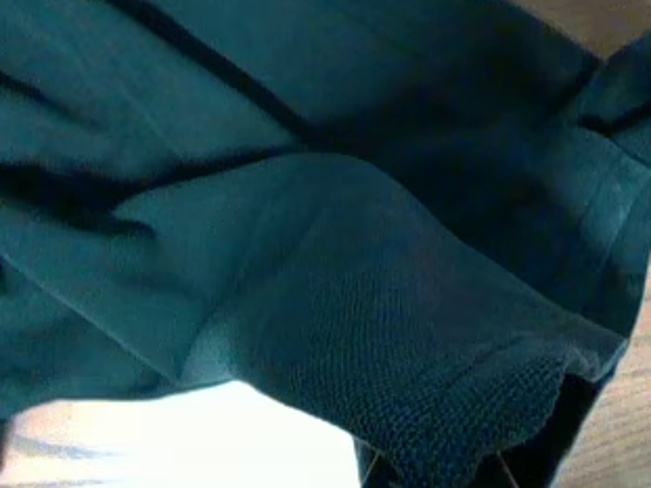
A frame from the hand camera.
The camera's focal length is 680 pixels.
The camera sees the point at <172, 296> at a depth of 329 millimeters.
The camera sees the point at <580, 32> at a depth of 327 millimeters.
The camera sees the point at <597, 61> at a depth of 317 millimeters.
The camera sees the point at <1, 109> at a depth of 349 millimeters.
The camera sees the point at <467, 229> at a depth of 318 millimeters.
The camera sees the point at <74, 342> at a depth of 349 millimeters.
